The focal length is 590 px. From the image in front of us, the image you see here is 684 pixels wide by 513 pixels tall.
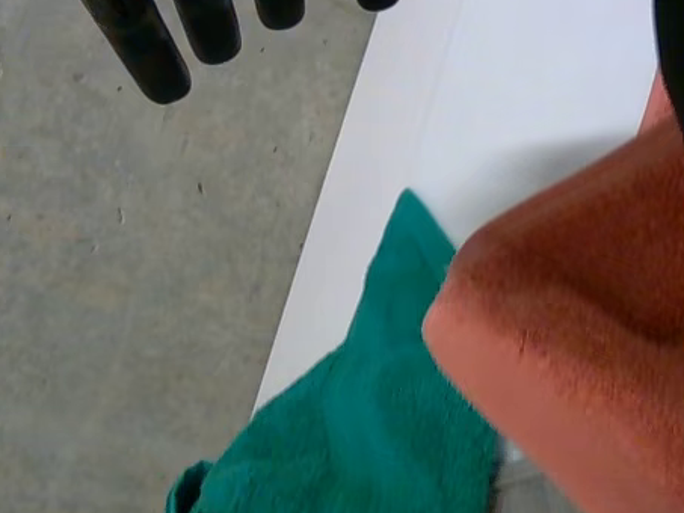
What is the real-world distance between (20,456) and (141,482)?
0.084 meters

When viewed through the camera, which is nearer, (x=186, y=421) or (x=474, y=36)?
(x=474, y=36)

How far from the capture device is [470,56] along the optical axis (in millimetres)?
311

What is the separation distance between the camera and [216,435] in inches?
18.80

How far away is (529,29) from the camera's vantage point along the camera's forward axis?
0.861 feet

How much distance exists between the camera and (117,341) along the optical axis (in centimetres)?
44.7

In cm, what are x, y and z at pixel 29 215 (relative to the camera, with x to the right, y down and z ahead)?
(-21.2, -2.9, 42.1)

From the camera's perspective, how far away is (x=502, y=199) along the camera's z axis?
24.2cm

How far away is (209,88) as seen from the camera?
1.493 ft

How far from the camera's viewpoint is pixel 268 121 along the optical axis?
0.475 metres

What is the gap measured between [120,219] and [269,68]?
16.5cm

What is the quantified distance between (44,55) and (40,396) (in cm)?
23.5

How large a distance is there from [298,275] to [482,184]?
0.803 feet

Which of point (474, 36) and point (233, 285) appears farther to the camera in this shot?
point (233, 285)

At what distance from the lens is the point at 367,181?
39.6 centimetres

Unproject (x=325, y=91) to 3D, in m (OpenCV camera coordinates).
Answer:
(-0.013, -0.140, 0.498)

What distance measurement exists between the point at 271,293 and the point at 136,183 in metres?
0.131

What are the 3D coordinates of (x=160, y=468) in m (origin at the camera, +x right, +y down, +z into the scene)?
(-0.136, 0.161, 0.467)

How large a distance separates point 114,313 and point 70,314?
0.092ft

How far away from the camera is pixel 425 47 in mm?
376
